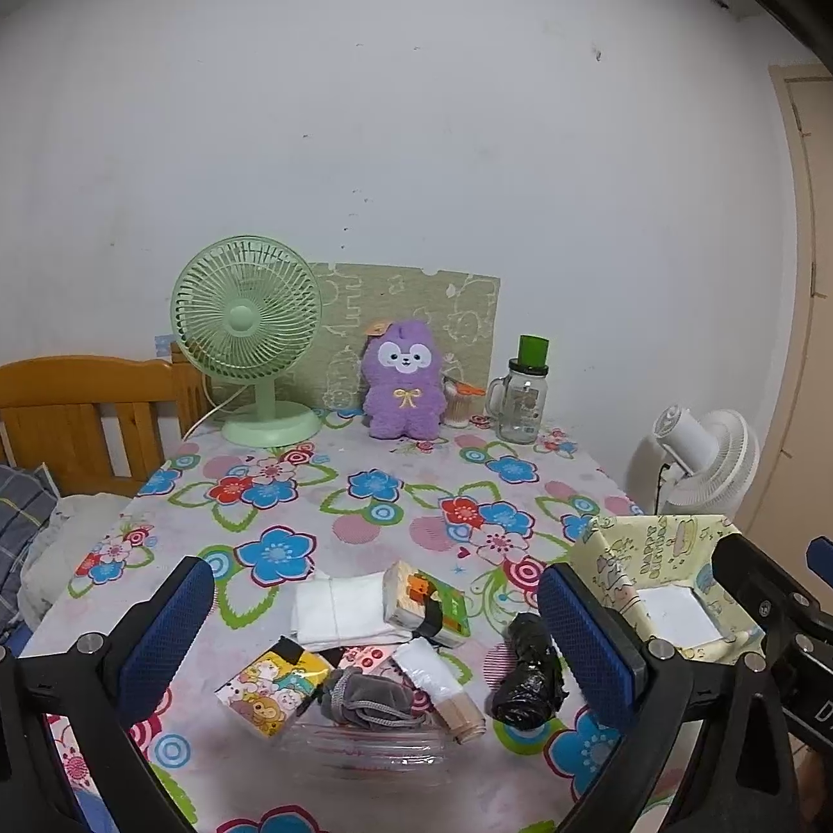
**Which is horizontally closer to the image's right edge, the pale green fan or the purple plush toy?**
the purple plush toy

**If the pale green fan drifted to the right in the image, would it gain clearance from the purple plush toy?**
no

